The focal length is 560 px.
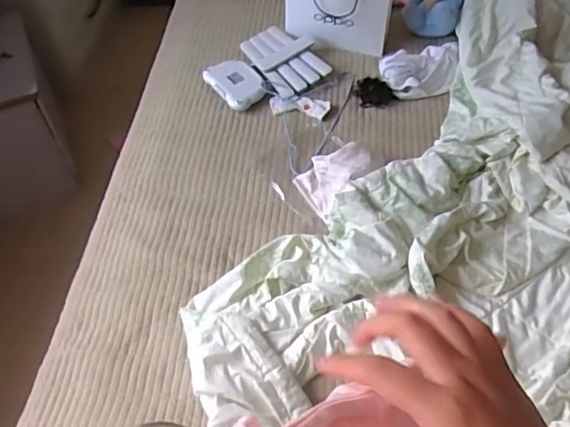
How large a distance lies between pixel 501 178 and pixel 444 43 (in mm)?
513

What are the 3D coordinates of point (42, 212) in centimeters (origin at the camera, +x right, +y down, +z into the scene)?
(-81.6, -0.4, 189.1)

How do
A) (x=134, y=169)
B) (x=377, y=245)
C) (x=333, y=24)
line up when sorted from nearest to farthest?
(x=377, y=245)
(x=134, y=169)
(x=333, y=24)

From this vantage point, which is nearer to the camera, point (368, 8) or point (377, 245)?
point (377, 245)

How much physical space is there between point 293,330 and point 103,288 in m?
0.409

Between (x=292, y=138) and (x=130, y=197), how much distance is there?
0.402 metres

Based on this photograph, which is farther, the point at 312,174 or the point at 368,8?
the point at 368,8

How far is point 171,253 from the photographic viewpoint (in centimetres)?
116.5

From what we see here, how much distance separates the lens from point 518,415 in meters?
0.296

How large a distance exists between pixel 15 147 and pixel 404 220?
125.0 centimetres

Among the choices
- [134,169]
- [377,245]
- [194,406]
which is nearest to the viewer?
[194,406]

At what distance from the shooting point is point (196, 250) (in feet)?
3.837

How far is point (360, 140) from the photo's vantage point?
4.459ft

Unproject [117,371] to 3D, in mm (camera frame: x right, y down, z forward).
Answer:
(-311, 292, 1039)

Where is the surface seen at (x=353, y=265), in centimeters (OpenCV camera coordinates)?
(12.9, 9.7, 105.7)

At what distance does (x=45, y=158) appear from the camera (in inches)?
71.35

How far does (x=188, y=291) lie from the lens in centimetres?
111.6

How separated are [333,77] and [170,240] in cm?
63.2

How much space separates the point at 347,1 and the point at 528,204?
2.198 feet

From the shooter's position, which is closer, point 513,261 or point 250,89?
point 513,261

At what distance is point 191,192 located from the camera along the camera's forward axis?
127.2 centimetres

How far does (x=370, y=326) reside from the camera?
332mm

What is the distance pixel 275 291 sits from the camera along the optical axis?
1072 millimetres
